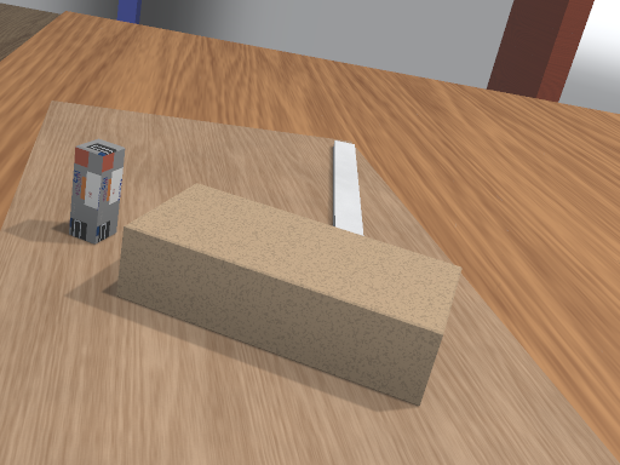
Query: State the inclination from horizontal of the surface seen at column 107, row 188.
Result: About 90°
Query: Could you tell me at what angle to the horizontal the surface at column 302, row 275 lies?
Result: About 0°
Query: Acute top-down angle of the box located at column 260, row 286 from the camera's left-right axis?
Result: About 18°
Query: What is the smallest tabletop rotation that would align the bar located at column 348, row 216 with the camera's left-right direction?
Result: About 88°
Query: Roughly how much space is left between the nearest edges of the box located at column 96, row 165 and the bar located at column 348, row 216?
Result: About 0.13 m
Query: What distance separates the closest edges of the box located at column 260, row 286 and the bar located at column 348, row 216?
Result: About 0.06 m
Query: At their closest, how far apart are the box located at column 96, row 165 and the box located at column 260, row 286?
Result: About 0.04 m
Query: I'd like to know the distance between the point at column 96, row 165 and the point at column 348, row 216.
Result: About 0.18 m
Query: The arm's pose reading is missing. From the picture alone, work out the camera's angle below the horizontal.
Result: About 23°
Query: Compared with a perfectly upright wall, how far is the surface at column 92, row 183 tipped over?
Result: About 0°
